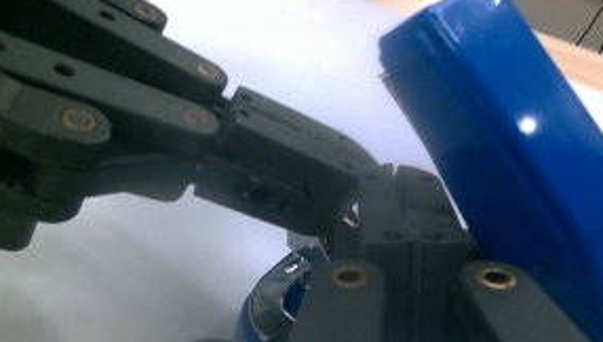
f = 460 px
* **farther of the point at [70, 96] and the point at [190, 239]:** the point at [190, 239]
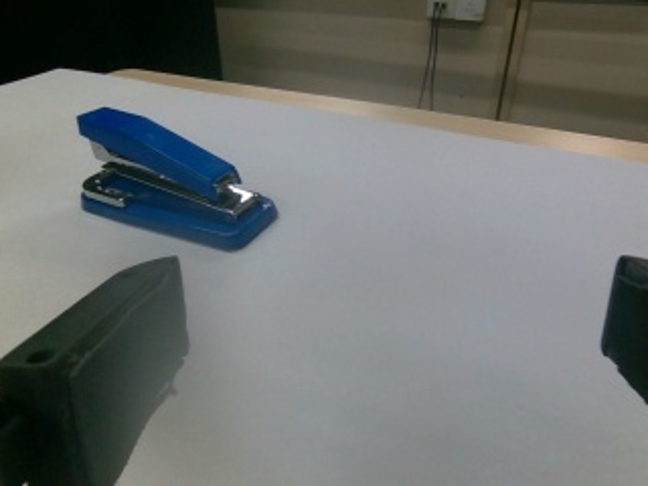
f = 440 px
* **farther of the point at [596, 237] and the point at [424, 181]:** the point at [424, 181]
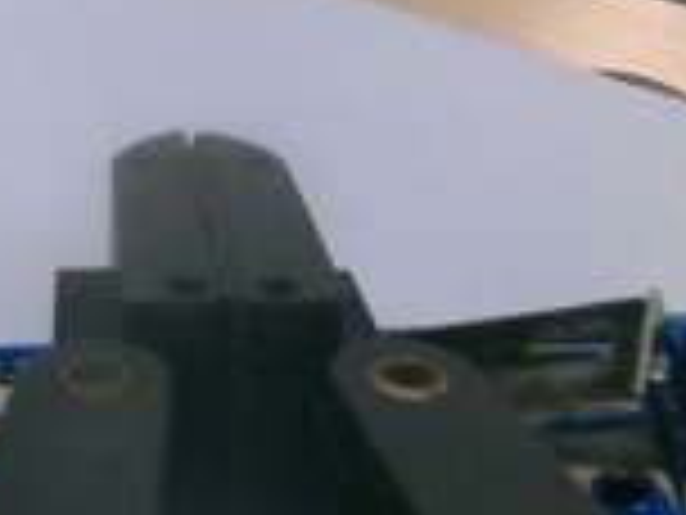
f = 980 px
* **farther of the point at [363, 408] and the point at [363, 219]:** the point at [363, 219]
